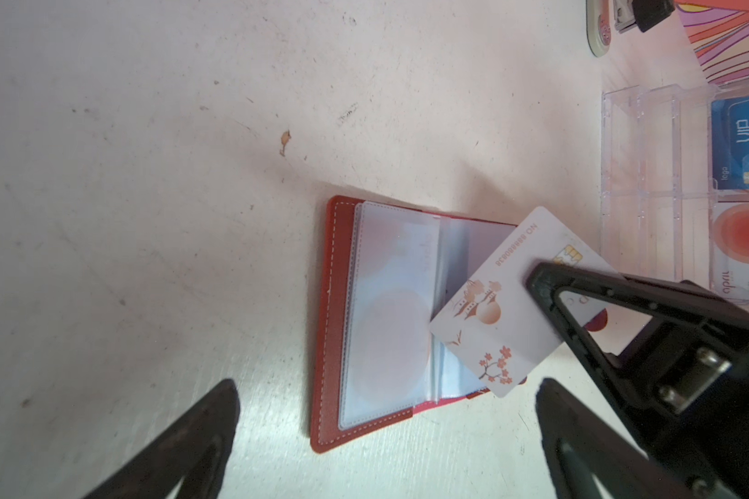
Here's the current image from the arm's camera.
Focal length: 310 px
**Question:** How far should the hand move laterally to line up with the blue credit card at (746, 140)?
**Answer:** 34.4 centimeters to the right.

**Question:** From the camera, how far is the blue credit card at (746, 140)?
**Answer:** Estimated at 28.9 centimeters.

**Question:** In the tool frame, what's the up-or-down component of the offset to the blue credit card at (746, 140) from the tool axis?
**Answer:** Moving 2.5 centimeters up aligns it.

